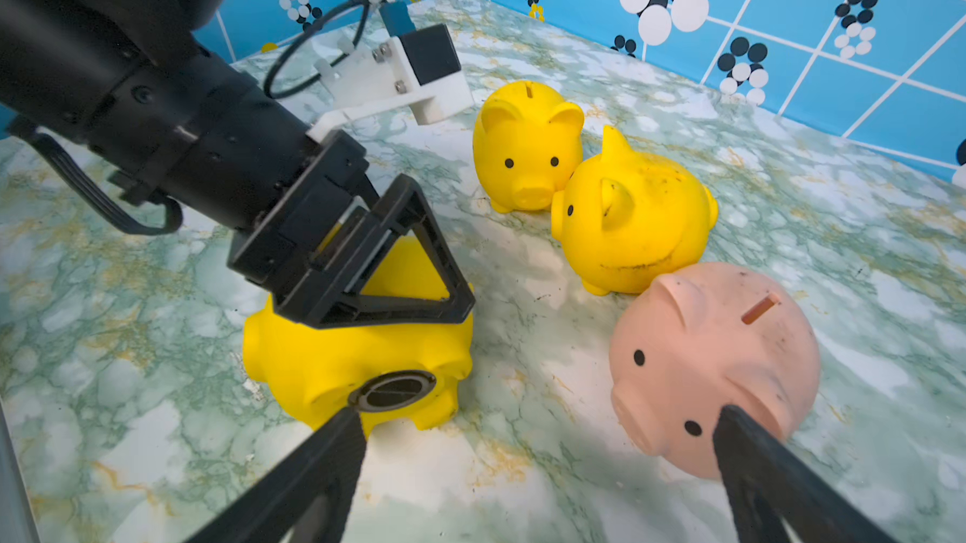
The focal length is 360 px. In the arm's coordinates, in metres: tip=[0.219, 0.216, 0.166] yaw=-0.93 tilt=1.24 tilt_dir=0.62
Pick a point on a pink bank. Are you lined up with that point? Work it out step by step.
Pink bank: pixel (715, 351)
Where the gripper would land if lowered vertically: (512, 519)
Error right in the picture: about 0.091 m
Error up in the picture: about 0.050 m
Picture right, in the arm's axes = (cos(yaw), sin(yaw)) = (cos(-0.93), sin(-0.93)) = (0.598, -0.802)
Picture up, in the arm's axes = (-sin(yaw), cos(yaw)) = (0.802, 0.598)
Move = error right * picture right + error up * picture up = 0.091 * (0.598, -0.802) + 0.050 * (0.802, 0.598) = (0.095, -0.043) m
New position = tip + move = (0.219, 0.216) + (0.095, -0.043) = (0.314, 0.173) m
Length of the move = sqrt(0.095^2 + (-0.043)^2) = 0.104 m
Lined up (within 0.02 m)? 0.104 >= 0.02, so no
